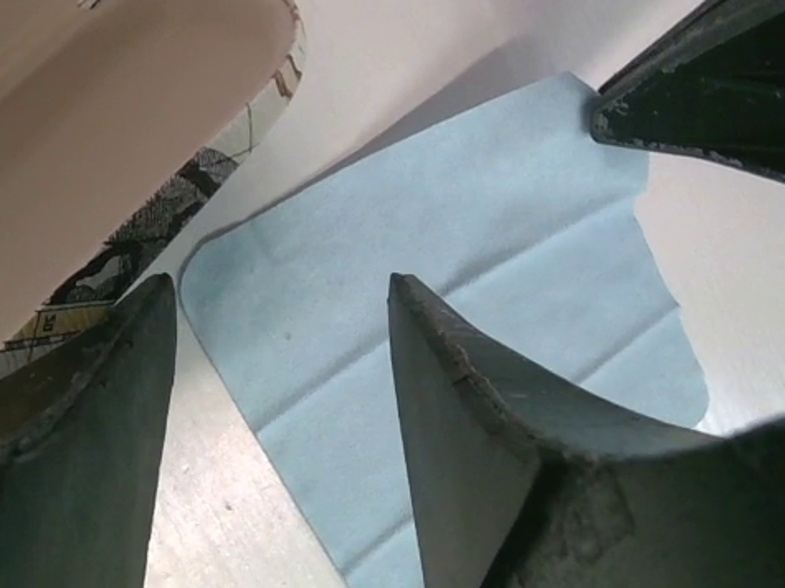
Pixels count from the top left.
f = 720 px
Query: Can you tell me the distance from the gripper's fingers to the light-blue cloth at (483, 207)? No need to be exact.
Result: Close to 82 mm.
